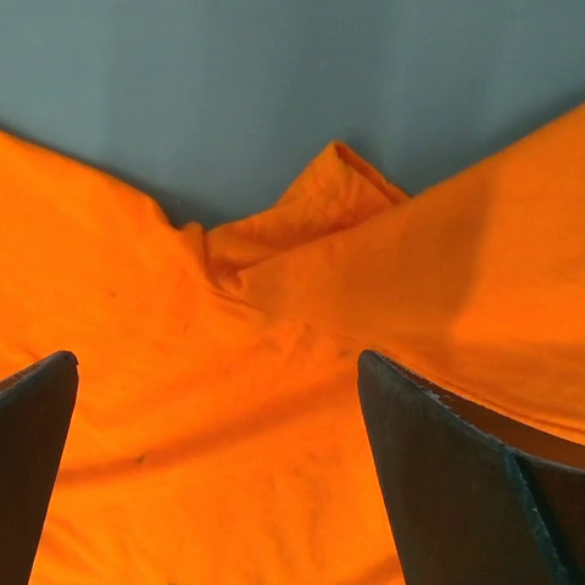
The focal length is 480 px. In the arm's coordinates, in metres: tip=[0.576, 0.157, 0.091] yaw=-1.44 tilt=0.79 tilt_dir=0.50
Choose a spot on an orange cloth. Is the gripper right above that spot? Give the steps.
Orange cloth: pixel (218, 468)
Where the gripper would land: (260, 328)
Error right in the image ≈ -0.020 m
Error up in the image ≈ -0.071 m
Image right, in the arm's axes = (cos(yaw), sin(yaw)) = (cos(-1.44), sin(-1.44)) = (0.130, -0.991)
Image up, in the arm's axes = (-sin(yaw), cos(yaw)) = (0.991, 0.130)
Move = error right * image right + error up * image up = -0.020 * (0.130, -0.991) + (-0.071) * (0.991, 0.130) = (-0.073, 0.011) m
Goal = tip + move = (0.576, 0.157) + (-0.073, 0.011) = (0.503, 0.168) m
Length of the move = sqrt((-0.073)^2 + 0.011^2) = 0.074 m
Lined up (within 0.02 m)? 0.074 >= 0.02, so no
